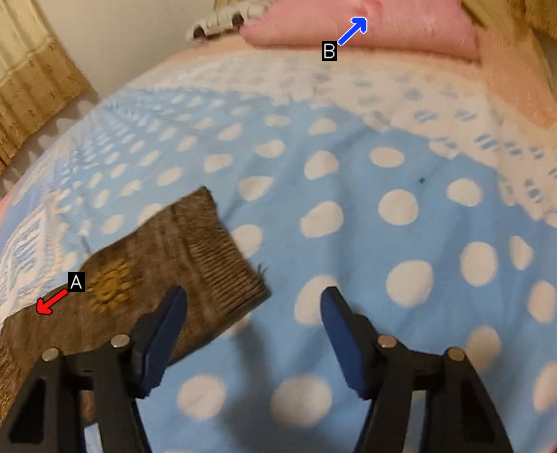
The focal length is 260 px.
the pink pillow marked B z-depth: 36.9 centimetres.
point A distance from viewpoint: 18.7 centimetres.
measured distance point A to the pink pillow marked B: 71.2 centimetres.
